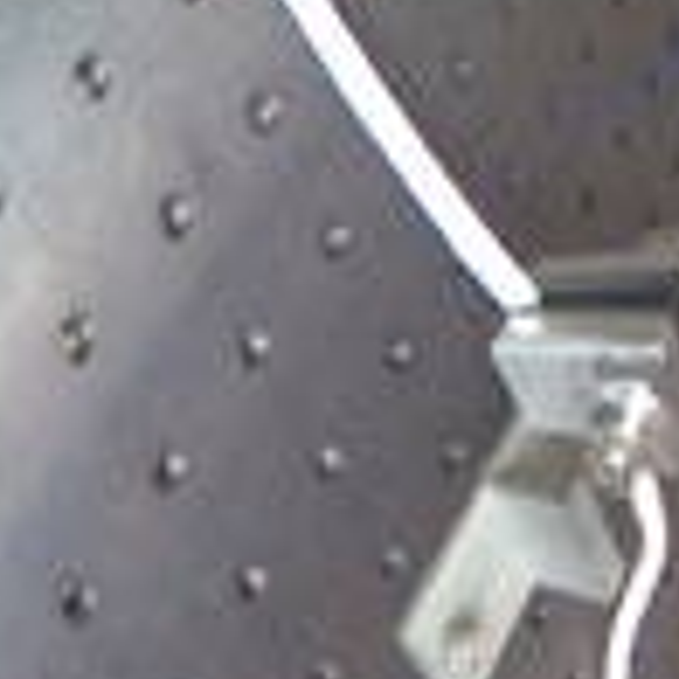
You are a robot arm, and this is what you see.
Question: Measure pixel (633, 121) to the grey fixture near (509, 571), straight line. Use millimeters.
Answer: 111 mm

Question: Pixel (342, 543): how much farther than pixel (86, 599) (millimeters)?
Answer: 30 mm

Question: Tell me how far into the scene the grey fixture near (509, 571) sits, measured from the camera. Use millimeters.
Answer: 170 mm

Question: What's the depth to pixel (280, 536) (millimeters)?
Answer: 137 mm

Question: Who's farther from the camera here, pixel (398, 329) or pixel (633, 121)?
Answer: pixel (633, 121)

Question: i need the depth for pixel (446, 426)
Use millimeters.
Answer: 162 mm

